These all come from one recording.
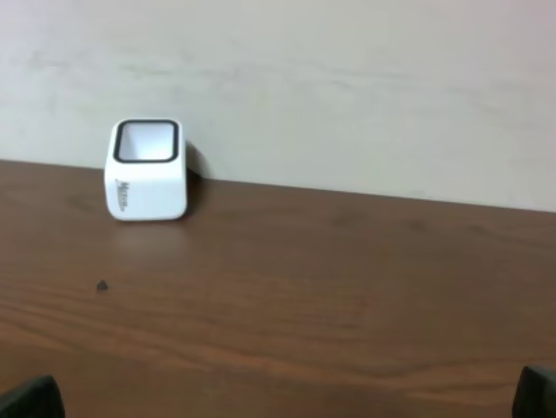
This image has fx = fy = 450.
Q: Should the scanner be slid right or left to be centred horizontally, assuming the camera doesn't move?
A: right
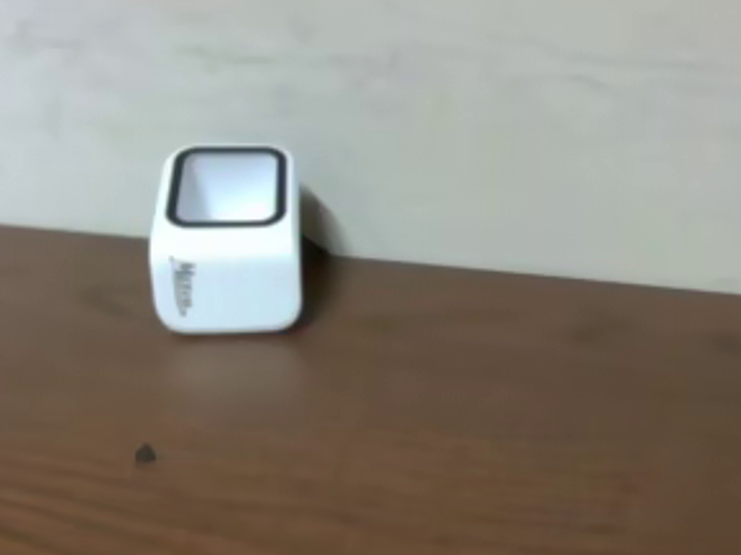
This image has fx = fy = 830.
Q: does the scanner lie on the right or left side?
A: left
